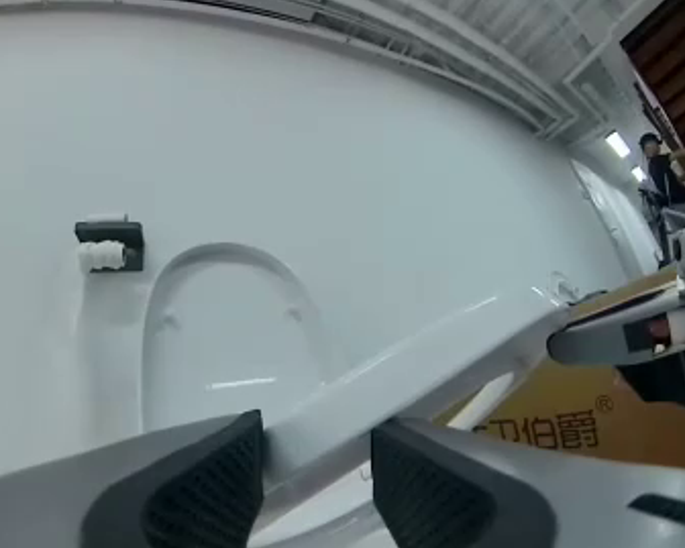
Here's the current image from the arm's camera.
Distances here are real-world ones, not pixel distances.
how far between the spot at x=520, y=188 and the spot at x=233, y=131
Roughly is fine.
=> 2.1 m.
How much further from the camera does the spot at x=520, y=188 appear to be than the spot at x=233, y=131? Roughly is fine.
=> 1.1 m.
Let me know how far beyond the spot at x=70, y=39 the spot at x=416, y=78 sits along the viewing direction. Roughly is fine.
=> 1.2 m.
